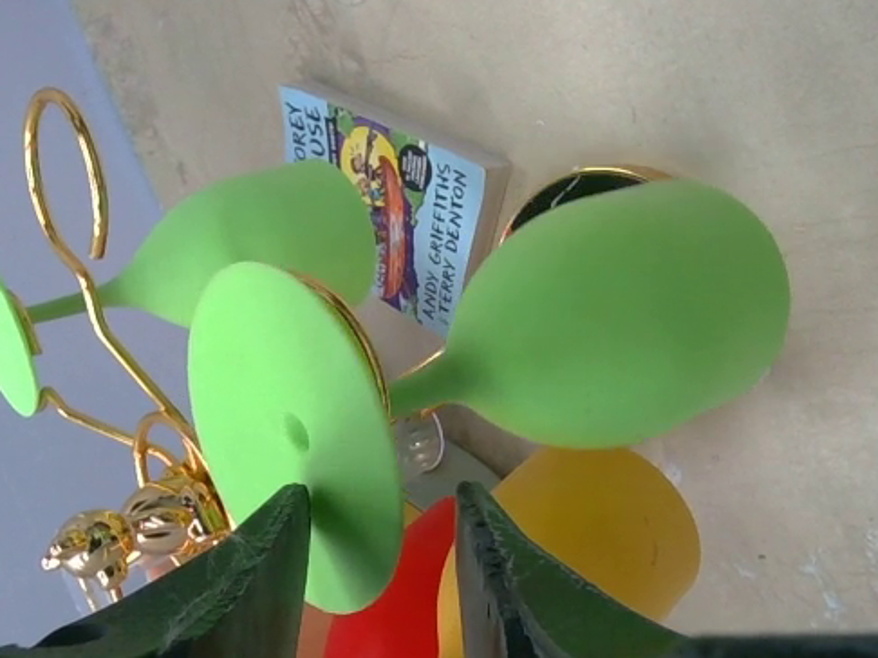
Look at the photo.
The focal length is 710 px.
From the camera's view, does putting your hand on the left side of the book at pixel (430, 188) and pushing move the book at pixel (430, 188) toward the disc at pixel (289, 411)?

no

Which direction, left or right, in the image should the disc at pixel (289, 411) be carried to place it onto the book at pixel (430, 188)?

right

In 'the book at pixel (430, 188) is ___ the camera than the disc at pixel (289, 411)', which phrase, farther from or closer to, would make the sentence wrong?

closer to

